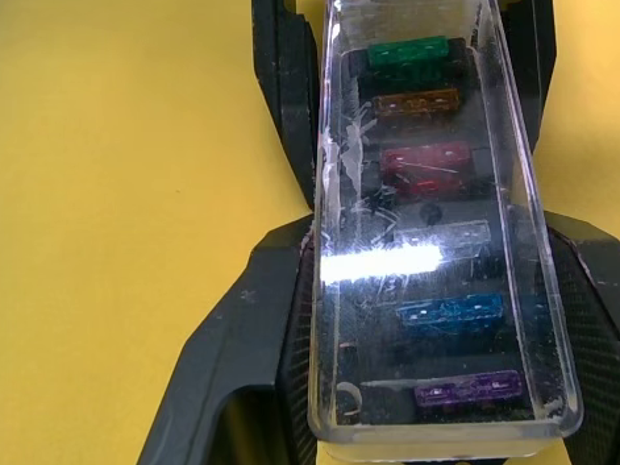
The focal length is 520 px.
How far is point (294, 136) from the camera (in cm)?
12.7
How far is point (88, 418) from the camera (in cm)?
11.8
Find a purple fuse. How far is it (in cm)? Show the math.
Pixel: (494, 386)
Endpoints: (415, 394), (522, 383)
Apparent span = √((522 - 415)² + (394 - 383)²) = 108 px
True span ≈ 1.5 cm
Distance from the camera = focal length × true span / apparent span = 520 × 1.5 / 108 = 7.2 cm
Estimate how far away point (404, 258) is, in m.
0.087
